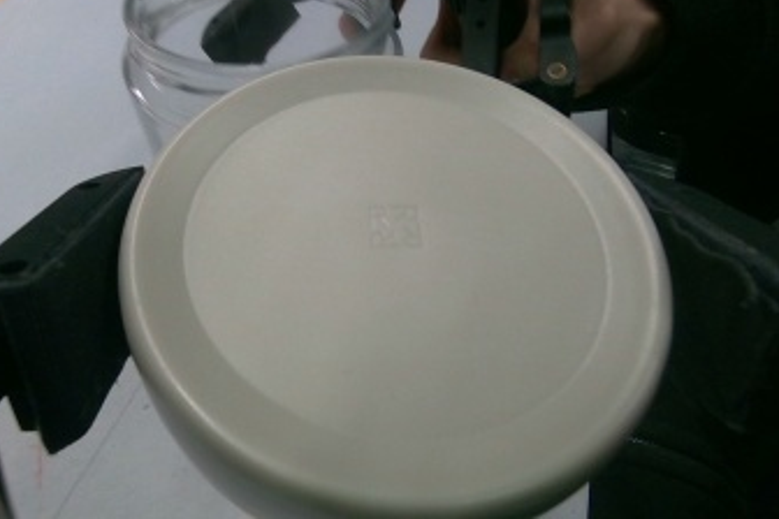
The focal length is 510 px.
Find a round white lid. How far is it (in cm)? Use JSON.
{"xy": [392, 276], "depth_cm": 7.4}
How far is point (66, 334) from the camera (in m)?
0.067
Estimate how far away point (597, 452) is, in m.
0.061
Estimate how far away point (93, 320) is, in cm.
7.3
